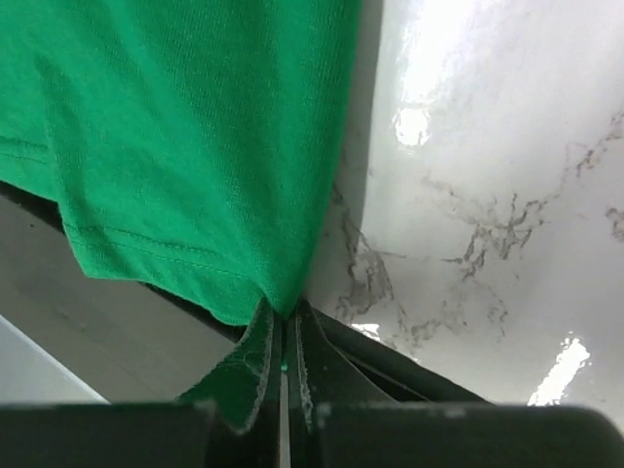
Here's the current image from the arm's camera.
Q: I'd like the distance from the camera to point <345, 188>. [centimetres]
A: 11.8 centimetres
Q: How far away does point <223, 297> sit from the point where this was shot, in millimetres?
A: 153 millimetres
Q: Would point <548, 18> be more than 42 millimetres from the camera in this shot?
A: yep
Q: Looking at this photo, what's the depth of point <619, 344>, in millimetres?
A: 99 millimetres
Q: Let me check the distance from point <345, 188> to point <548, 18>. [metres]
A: 0.053 metres
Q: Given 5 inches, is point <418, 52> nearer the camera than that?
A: yep
